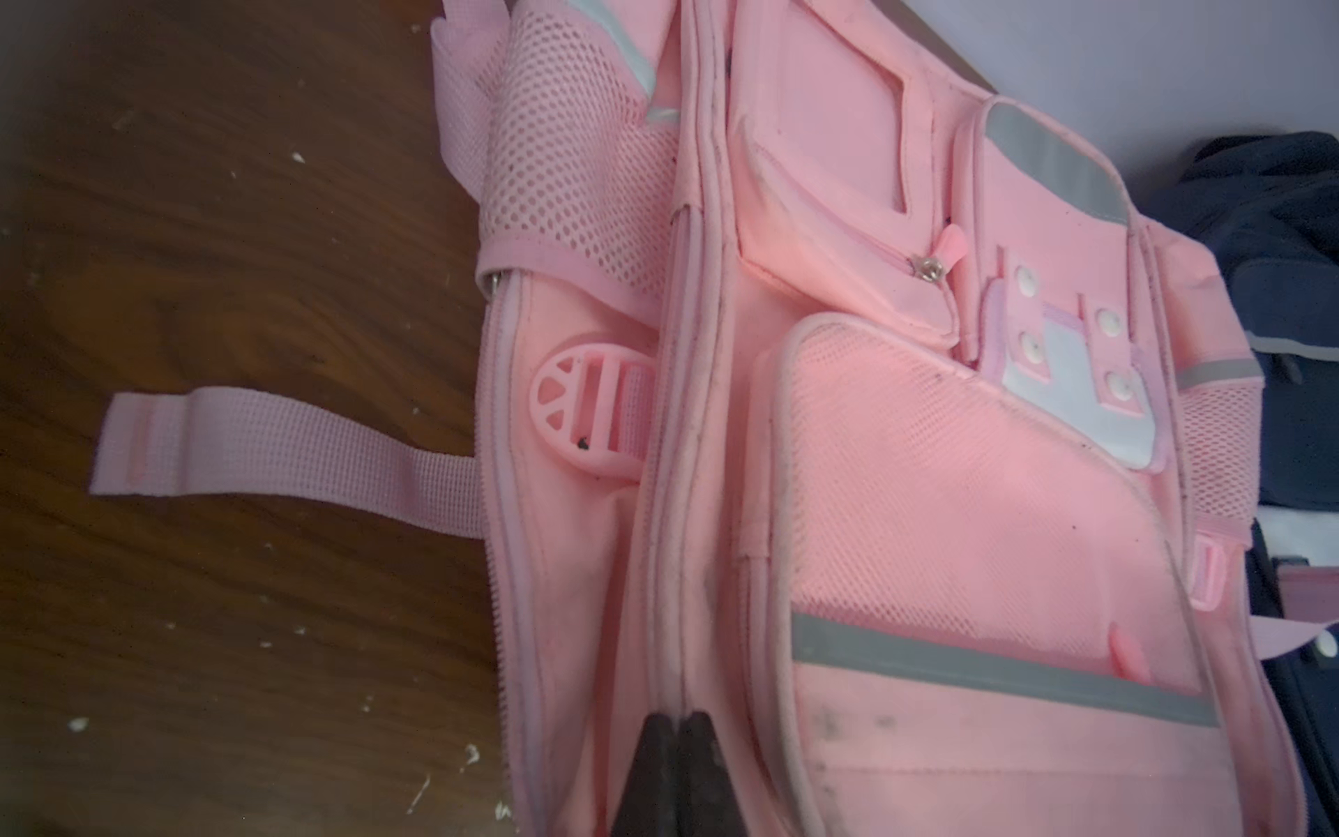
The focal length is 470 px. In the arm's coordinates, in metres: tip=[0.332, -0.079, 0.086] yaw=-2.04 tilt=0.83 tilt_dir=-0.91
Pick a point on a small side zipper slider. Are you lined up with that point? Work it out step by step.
Small side zipper slider: pixel (932, 266)
Spot straight below the gripper: (667, 691)
Gap right in the image ≈ 0.125 m
Gap up in the image ≈ 0.133 m
Image right, in the arm's axes = (cos(yaw), sin(yaw)) = (cos(-2.04), sin(-2.04)) = (-0.452, -0.892)
Image up, in the arm's axes = (-sin(yaw), cos(yaw)) = (0.892, -0.452)
Move = gap right * image right + gap up * image up = 0.125 * (-0.452, -0.892) + 0.133 * (0.892, -0.452) = (0.062, -0.172) m
Target = tip + move = (0.332, -0.079) + (0.062, -0.172) = (0.394, -0.251) m
Distance to move = sqrt(0.062^2 + (-0.172)^2) = 0.183 m
Lined up (within 0.02 m)? 0.183 >= 0.02, so no
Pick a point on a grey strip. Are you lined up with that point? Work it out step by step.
Grey strip: pixel (1029, 144)
Spot straight below the gripper: (667, 691)
Gap right in the image ≈ 0.207 m
Gap up in the image ≈ 0.216 m
Image right, in the arm's axes = (cos(yaw), sin(yaw)) = (cos(-2.04), sin(-2.04)) = (-0.452, -0.892)
Image up, in the arm's axes = (-sin(yaw), cos(yaw)) = (0.892, -0.452)
Move = gap right * image right + gap up * image up = 0.207 * (-0.452, -0.892) + 0.216 * (0.892, -0.452) = (0.099, -0.282) m
Target = tip + move = (0.332, -0.079) + (0.099, -0.282) = (0.431, -0.361) m
Distance to move = sqrt(0.099^2 + (-0.282)^2) = 0.299 m
Lined up (within 0.02 m)? 0.299 >= 0.02, so no
